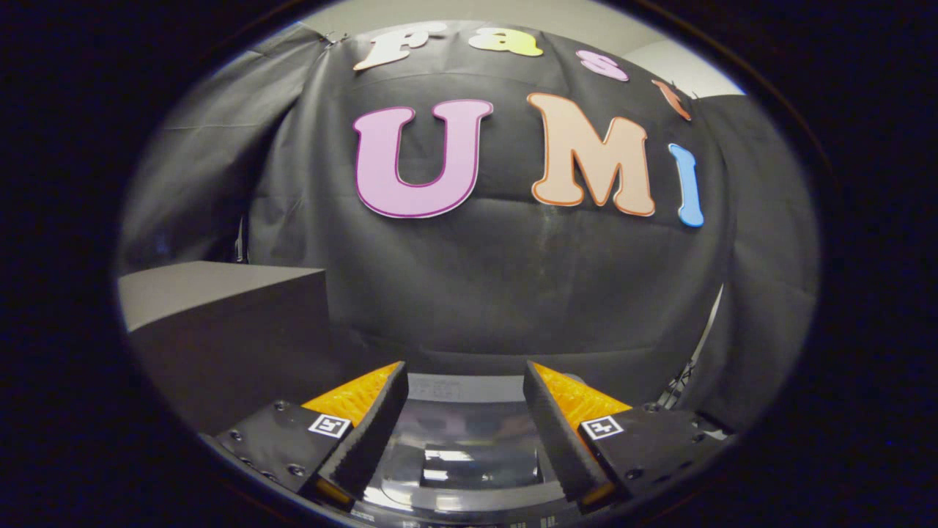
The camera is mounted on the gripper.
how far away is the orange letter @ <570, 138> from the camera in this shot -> about 372 millimeters
